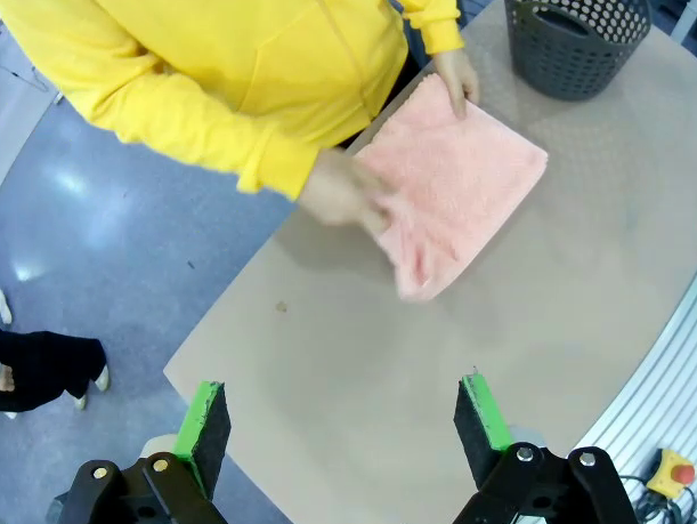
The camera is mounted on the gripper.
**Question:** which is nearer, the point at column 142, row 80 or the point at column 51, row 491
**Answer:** Looking at the point at column 142, row 80 and the point at column 51, row 491, the camera sits closer to the point at column 142, row 80.

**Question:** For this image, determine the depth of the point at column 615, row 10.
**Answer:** The point at column 615, row 10 has a depth from the camera of 514 mm.

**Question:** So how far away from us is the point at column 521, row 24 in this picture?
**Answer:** The point at column 521, row 24 is at a depth of 485 mm.

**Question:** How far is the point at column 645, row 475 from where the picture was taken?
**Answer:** The range from the camera to the point at column 645, row 475 is 581 mm.

